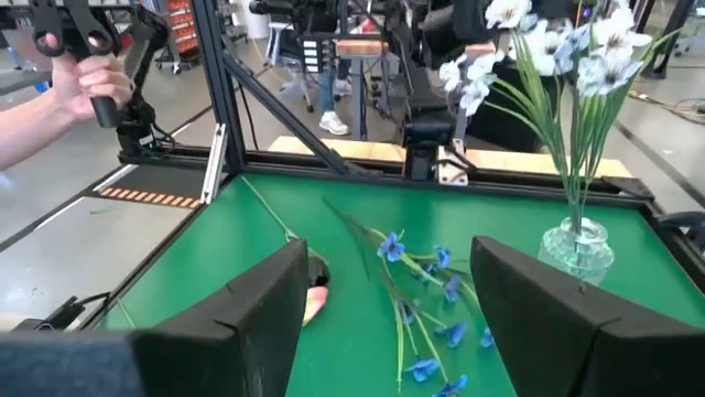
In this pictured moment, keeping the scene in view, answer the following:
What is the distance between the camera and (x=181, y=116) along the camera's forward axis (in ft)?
10.251

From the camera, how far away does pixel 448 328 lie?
0.401m

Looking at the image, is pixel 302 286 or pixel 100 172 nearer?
pixel 302 286

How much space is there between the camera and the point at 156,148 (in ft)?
2.572

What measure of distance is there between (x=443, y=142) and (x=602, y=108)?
11.68 inches

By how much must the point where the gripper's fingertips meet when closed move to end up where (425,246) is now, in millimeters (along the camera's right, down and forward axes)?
(102, 56, 415)

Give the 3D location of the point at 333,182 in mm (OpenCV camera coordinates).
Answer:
(-31, -26, 684)

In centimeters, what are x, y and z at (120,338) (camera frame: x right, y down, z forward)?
(-2.2, 1.4, 3.4)

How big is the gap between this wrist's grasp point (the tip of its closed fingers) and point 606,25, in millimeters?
272

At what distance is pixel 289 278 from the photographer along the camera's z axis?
0.270 ft

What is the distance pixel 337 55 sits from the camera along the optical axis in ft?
6.825

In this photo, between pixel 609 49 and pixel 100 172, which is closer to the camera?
pixel 609 49

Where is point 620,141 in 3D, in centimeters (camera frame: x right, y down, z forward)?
(207.3, -41.3, 268.7)

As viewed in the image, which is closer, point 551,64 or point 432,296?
point 551,64

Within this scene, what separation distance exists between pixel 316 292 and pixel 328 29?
211.0 cm

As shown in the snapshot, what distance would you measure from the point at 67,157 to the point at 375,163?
282.9cm

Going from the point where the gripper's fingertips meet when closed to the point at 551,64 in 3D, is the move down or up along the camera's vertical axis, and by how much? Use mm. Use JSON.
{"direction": "up", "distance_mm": 125}

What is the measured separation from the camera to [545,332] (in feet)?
0.233

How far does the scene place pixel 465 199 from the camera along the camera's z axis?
622mm

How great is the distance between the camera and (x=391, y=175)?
2.185 feet

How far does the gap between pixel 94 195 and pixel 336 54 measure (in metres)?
1.686

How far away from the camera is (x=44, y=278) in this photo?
1.564 metres

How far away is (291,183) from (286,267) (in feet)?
2.011

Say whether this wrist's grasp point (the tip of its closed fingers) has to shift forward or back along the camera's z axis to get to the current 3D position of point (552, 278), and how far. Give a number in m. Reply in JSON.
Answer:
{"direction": "back", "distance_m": 0.032}

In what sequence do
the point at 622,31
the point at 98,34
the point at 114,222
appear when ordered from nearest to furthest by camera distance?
the point at 622,31, the point at 98,34, the point at 114,222

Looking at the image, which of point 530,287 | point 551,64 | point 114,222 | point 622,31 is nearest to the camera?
point 530,287

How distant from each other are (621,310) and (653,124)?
12.627 ft
